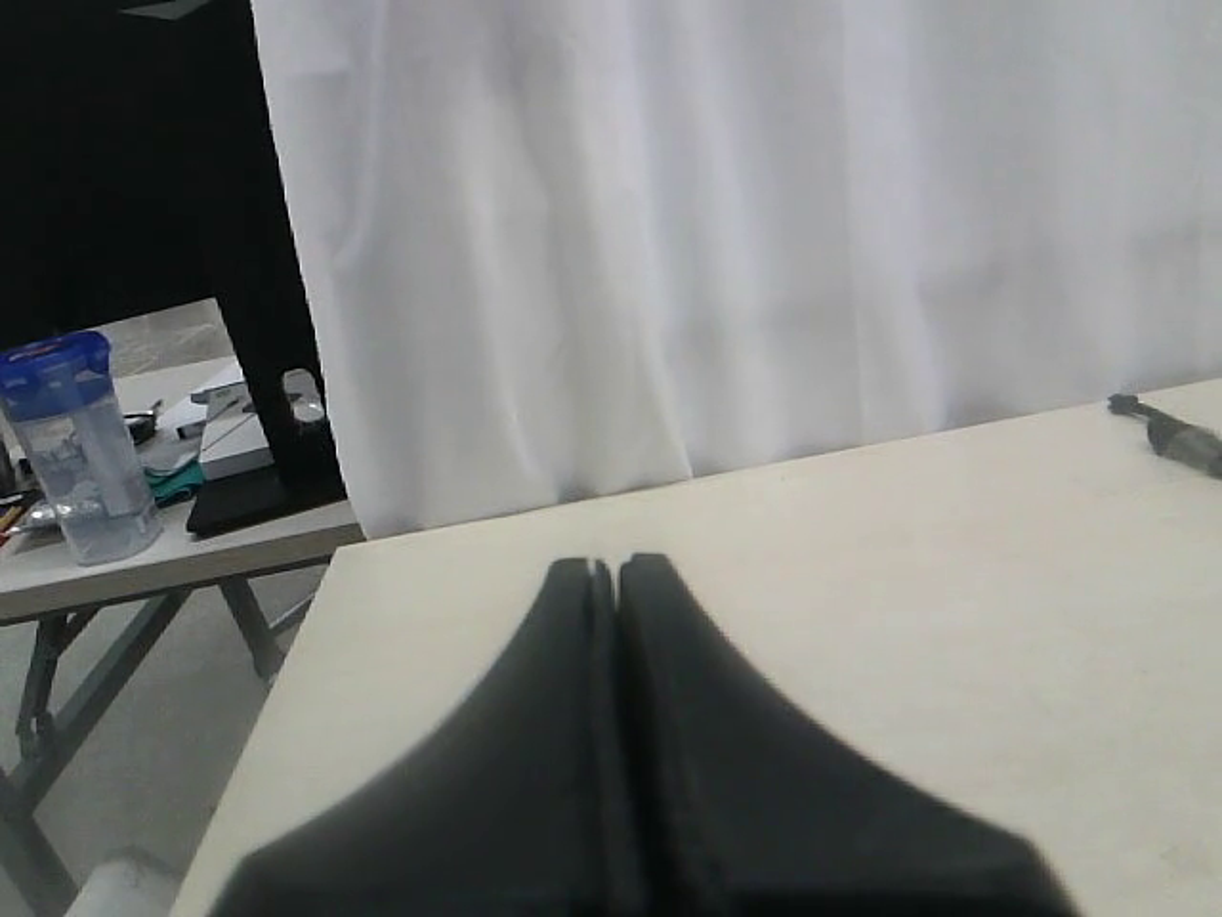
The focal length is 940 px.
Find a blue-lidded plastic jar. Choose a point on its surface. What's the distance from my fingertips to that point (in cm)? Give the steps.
Where the fingertips would meet: at (622, 665), depth ≈ 12.0 cm
Blue-lidded plastic jar: at (58, 390), depth ≈ 72.5 cm
Ahead = object depth − fingertip depth = 72.5 − 12.0 = 60.5 cm
Right of the fingertips ≈ -42.3 cm
Down from the fingertips ≈ -5.0 cm
Total distance = √(ahead² + right² + down²) = √(60.5² + (-42.3)² + (-5.0)²) = 74.0 cm
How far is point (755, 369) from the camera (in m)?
0.709
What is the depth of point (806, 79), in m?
0.633
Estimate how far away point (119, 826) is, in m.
1.242
